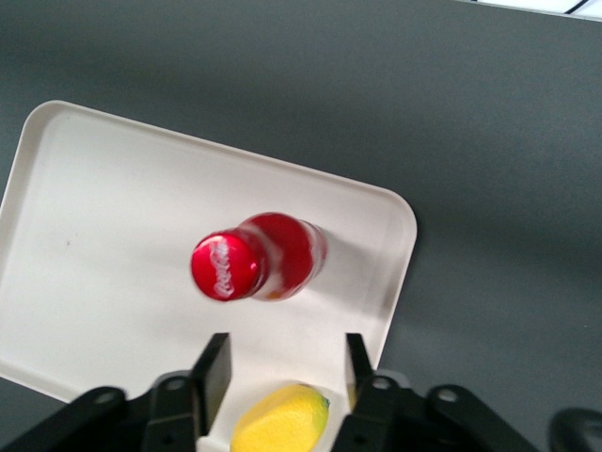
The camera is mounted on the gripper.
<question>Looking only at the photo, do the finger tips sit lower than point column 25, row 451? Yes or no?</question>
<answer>No.</answer>
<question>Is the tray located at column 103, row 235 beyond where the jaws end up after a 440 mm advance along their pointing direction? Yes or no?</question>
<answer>No.</answer>
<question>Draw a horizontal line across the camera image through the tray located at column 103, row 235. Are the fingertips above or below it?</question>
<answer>Below.</answer>
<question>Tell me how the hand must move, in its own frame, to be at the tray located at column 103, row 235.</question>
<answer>182 mm to the left, 20 mm up and 190 mm forward.</answer>
